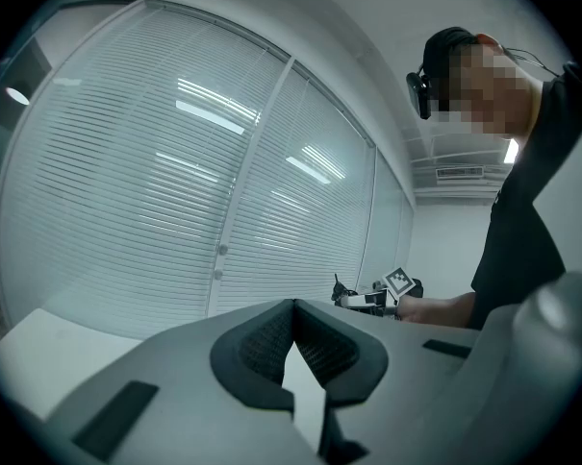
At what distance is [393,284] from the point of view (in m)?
0.313

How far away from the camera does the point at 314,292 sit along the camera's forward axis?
36.40 inches

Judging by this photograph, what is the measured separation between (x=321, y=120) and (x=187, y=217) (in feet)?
3.389

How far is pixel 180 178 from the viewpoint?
0.448 meters

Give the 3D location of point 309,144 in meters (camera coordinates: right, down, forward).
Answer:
(0.111, -0.544, 0.808)

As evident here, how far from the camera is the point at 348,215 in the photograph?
3.583 ft

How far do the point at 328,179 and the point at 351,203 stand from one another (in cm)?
32.5

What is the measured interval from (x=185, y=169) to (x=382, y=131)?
212.8 cm

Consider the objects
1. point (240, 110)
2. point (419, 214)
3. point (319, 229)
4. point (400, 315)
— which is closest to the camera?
point (400, 315)

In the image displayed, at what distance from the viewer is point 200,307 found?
1.689 feet

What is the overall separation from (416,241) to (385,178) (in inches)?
90.87

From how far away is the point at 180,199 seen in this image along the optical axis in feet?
1.499

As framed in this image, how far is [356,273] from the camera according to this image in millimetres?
1250

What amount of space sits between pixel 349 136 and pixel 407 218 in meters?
2.281

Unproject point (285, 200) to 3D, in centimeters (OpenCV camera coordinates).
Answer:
(-3.0, -16.6, 73.5)

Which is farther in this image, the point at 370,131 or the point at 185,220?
the point at 370,131

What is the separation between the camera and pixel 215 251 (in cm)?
54.9

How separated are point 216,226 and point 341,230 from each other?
84.6 cm

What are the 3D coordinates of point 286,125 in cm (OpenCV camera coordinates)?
(-2.9, -59.9, 70.0)

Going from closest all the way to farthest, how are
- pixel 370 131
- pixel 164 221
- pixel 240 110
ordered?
pixel 164 221, pixel 240 110, pixel 370 131

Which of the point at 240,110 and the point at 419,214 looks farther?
the point at 419,214

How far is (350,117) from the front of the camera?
1.062 m

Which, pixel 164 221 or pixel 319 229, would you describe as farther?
pixel 319 229
